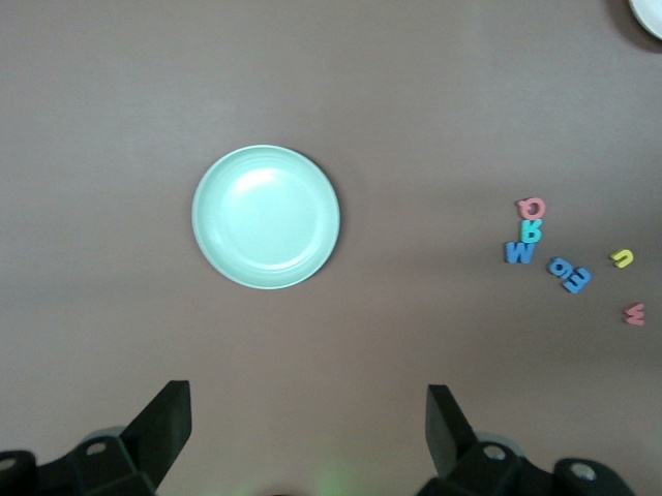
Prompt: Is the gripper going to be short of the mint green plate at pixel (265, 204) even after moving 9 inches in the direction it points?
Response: yes

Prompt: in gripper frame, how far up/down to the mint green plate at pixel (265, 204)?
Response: up 3.7 inches

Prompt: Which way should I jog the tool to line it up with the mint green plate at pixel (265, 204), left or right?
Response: left

